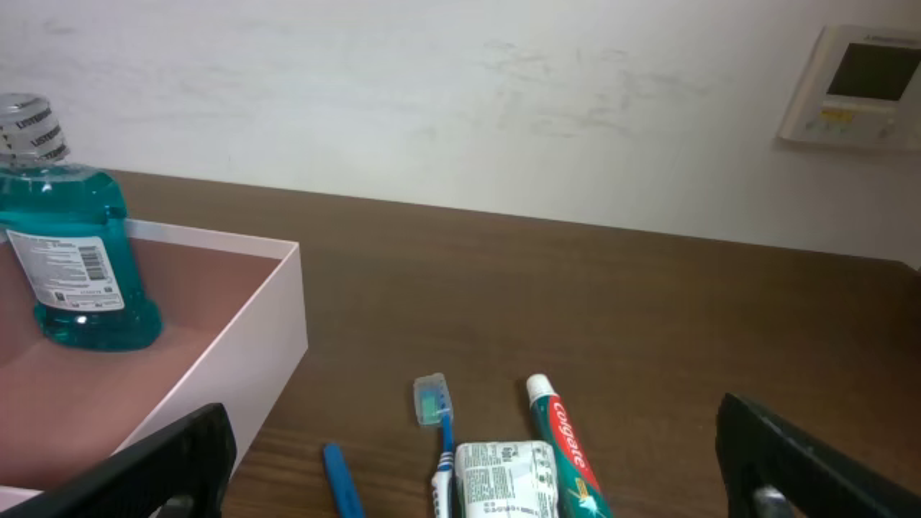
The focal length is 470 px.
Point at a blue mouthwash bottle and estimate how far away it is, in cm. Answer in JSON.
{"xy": [62, 202], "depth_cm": 27.6}
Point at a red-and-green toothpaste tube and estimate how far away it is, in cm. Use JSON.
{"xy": [580, 491], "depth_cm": 25.5}
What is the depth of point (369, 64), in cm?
54.4
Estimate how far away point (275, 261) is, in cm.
32.0
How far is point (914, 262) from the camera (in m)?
0.618
